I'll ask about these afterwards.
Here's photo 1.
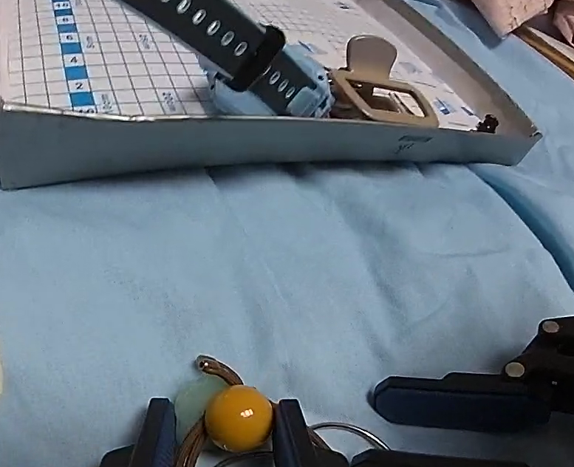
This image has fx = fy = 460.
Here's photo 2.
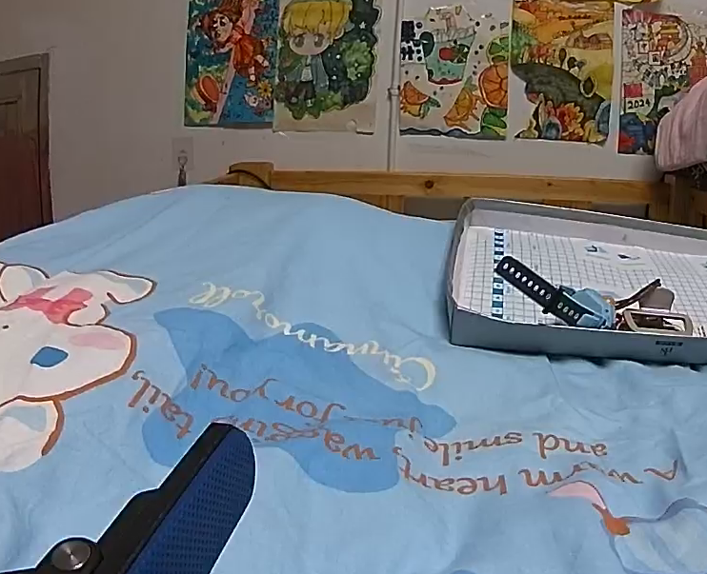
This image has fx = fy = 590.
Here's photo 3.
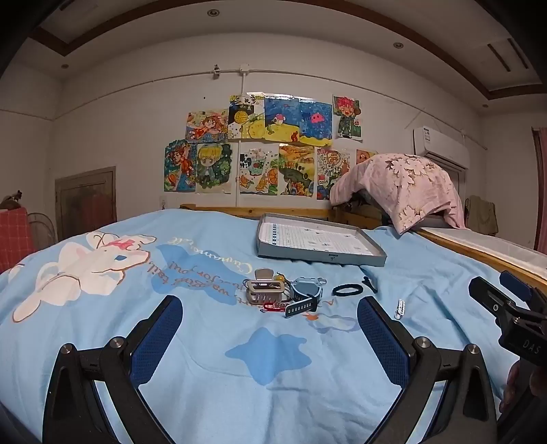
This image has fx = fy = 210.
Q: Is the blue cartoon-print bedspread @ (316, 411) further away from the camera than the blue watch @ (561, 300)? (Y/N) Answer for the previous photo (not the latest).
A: N
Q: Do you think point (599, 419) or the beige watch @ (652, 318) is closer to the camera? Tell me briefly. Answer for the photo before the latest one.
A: The nearer one is point (599, 419).
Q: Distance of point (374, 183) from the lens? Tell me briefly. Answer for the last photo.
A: 850 mm from the camera.
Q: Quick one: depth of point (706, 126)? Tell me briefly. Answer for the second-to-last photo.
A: Point (706, 126) sits about 996 mm away.
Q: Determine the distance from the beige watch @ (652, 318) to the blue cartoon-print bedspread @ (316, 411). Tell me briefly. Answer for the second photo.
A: Somewhere around 298 mm.
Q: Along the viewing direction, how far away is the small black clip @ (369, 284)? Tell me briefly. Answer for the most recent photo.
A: 393 mm, roughly.
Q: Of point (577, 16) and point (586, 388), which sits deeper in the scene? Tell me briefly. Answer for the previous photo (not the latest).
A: point (577, 16)
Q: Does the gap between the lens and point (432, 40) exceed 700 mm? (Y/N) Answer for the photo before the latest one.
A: Y
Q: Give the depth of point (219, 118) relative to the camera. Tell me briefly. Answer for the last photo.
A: The camera is 1283 mm from point (219, 118).
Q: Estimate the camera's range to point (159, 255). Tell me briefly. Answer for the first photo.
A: Roughly 135 mm from the viewpoint.
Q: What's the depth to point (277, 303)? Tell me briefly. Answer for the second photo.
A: I'd say 452 mm.
